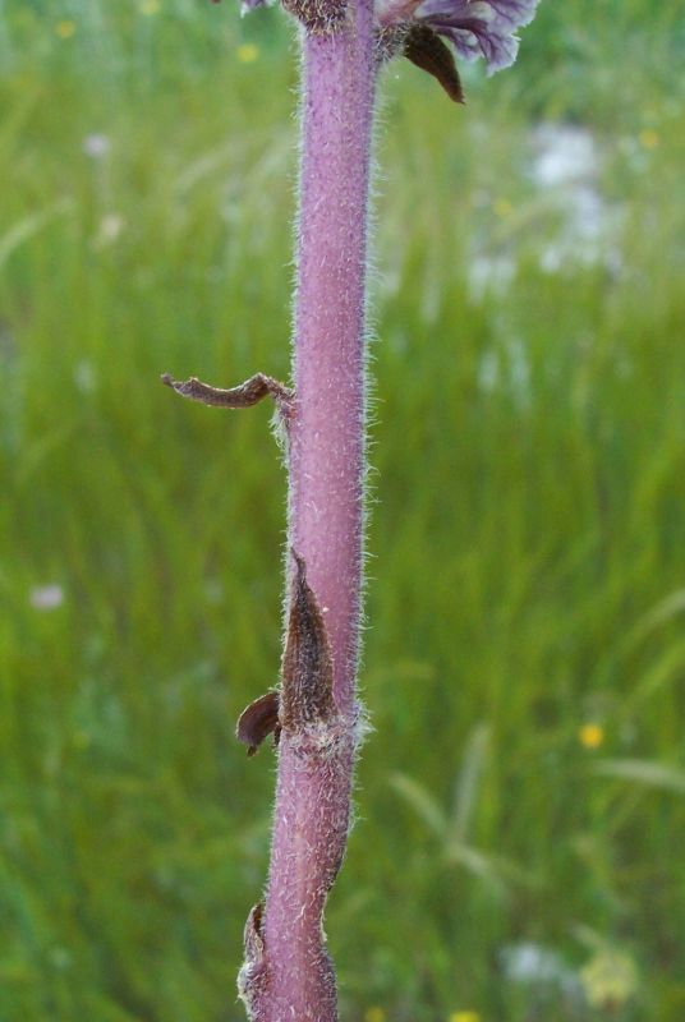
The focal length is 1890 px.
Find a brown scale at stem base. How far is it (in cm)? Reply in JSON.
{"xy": [234, 394], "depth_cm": 20.3}
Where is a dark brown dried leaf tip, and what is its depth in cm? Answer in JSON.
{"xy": [306, 659], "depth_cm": 19.6}
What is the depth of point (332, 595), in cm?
19.8
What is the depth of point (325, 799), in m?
0.20
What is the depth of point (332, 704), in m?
0.20
